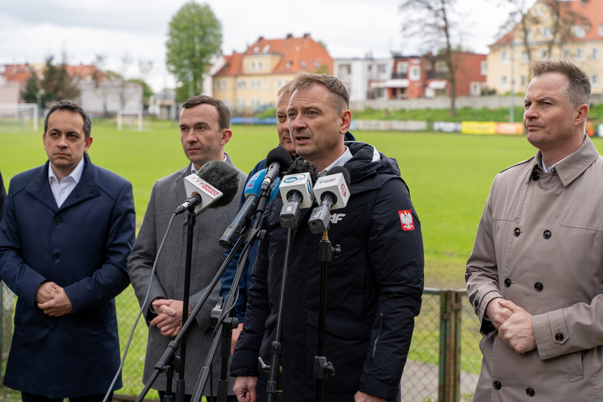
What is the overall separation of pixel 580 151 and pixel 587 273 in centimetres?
61

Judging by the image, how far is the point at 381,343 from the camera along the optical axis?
272 centimetres

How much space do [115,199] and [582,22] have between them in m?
61.3

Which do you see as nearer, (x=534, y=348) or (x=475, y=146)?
(x=534, y=348)

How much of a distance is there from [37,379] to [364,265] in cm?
262

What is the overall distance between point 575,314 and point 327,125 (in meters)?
1.46

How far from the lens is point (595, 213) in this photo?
2.84m

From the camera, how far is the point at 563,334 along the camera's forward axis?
2.76 m

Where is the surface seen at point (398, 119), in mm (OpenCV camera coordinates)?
(10666, -8927, 66438)

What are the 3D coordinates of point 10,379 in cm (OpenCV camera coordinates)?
(-203, 124, 421)

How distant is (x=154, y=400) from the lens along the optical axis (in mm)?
5234

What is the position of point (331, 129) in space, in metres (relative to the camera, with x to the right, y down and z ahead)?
(0.15, -0.36, 3.07)

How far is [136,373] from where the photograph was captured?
6145 mm

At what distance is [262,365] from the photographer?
294 centimetres

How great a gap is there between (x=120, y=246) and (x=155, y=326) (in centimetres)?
68

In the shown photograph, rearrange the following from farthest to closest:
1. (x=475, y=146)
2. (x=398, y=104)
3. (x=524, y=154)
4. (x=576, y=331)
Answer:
(x=398, y=104), (x=475, y=146), (x=524, y=154), (x=576, y=331)

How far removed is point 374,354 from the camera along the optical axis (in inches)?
107

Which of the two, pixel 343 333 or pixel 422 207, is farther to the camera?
pixel 422 207

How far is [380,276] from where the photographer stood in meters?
2.86

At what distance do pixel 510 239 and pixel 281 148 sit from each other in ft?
4.17

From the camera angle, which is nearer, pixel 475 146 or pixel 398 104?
pixel 475 146

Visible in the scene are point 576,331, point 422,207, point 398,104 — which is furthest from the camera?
point 398,104

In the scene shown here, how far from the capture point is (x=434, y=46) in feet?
204
